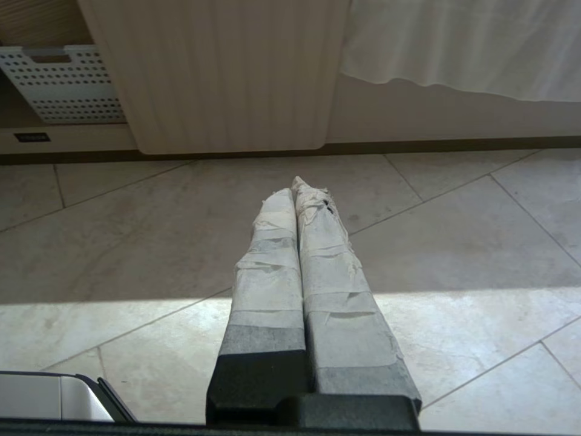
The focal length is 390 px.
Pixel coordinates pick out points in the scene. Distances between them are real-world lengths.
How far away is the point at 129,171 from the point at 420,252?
68.4 centimetres

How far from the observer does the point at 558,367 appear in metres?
0.717

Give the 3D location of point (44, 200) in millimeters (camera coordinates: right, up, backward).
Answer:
(-564, 40, -855)

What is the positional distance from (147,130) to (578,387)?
0.938m

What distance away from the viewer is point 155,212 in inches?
33.55

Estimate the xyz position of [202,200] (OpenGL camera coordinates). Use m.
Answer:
(-0.200, 0.039, -0.873)

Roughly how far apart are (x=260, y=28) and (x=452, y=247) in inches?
22.51

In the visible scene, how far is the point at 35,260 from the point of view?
776 millimetres

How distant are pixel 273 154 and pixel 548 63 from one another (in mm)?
569

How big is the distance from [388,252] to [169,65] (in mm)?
559

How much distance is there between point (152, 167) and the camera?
0.918 metres

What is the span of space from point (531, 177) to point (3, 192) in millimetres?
1234

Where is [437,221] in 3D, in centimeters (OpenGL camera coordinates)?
(31.6, -0.8, -86.7)

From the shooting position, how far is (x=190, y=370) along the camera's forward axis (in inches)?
26.66

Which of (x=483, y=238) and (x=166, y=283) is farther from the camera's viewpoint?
(x=483, y=238)

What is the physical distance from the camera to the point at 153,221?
0.838 m

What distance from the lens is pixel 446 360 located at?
71.3 cm

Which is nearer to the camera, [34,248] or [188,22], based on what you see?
[188,22]

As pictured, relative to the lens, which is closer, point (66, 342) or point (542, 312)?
point (66, 342)

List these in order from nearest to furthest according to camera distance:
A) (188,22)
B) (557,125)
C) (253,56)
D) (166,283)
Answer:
(188,22)
(253,56)
(166,283)
(557,125)

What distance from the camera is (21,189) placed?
86.7cm

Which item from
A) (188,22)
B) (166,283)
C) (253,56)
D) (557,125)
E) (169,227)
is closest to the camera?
(188,22)

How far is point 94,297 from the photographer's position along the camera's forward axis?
743 millimetres
